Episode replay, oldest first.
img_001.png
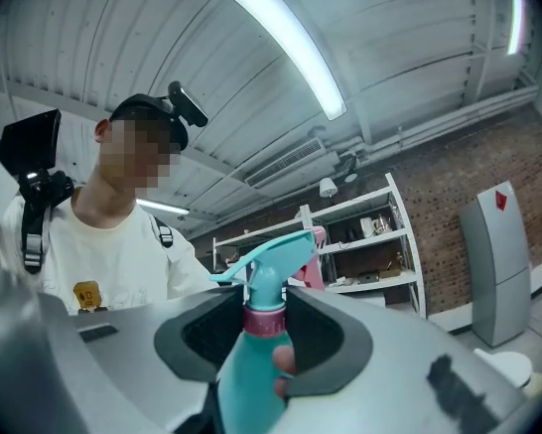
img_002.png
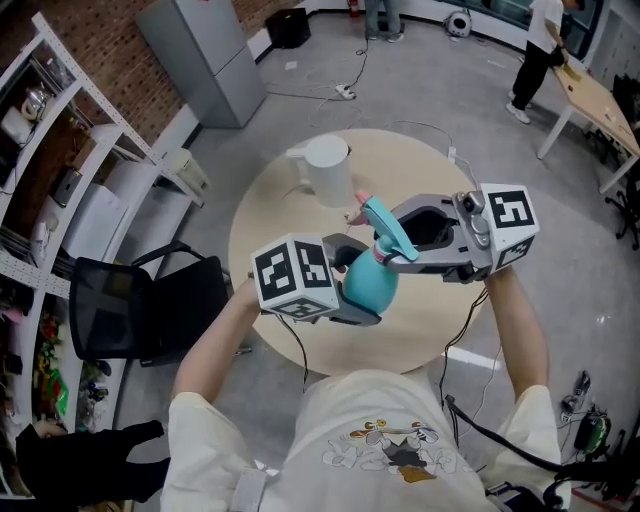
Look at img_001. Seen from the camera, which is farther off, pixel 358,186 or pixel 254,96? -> Pixel 358,186.
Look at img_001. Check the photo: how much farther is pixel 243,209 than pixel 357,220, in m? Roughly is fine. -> 1.5 metres.
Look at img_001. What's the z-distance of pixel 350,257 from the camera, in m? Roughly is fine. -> 2.0 metres.
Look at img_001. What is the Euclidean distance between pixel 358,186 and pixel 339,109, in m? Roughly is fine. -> 1.3 metres.
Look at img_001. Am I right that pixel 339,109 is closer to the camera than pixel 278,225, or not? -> Yes.
